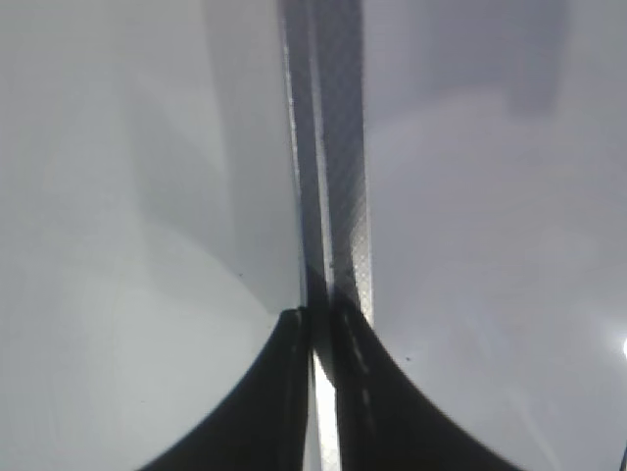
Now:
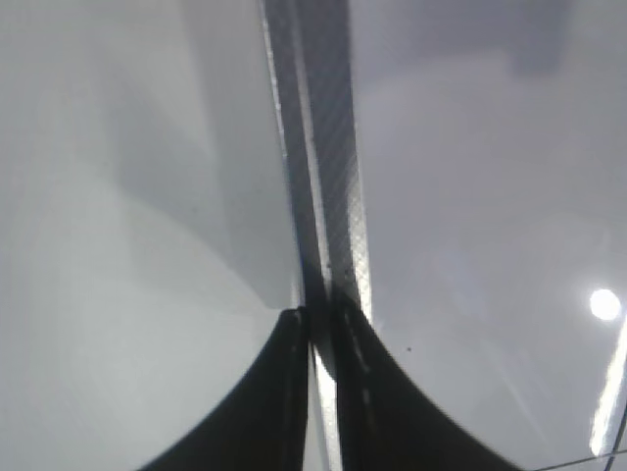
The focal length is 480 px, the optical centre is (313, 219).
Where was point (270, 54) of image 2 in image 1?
[294, 127]
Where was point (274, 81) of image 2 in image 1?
[297, 150]
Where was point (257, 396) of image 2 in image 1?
on the gripper
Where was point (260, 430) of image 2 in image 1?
on the gripper
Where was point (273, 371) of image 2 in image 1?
on the gripper
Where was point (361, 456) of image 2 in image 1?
on the gripper
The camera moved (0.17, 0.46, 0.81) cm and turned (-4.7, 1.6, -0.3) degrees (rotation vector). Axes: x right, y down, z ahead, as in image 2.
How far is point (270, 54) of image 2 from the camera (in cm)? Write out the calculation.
In image 1: (294, 127)
Lens distortion: small
Corrected for the turn = (294, 127) rotated by (4.7, -1.6, 0.3) degrees = (281, 85)
Disparity in y = 85 - 54 = 31 px
Pixels from centre = 85 - 219 = -134 px
Depth = (focal length × move down - pixels from centre × move ahead) / disparity = (480 × 0.46 - (-134) × 0.81) / 31 = (220.8 - (-108.54)) / 31 = 329.34 / 31 = 10.6 cm
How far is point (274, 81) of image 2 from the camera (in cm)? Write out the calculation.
In image 1: (297, 150)
Lens distortion: small
Corrected for the turn = (297, 150) rotated by (4.7, -1.6, 0.3) degrees = (284, 109)
Disparity in y = 109 - 81 = 28 px
Pixels from centre = 109 - 219 = -110 px
Depth = (focal length × move down - pixels from centre × move ahead) / disparity = (480 × 0.46 - (-110) × 0.81) / 28 = (220.8 - (-89.1)) / 28 = 309.9 / 28 = 11.1 cm
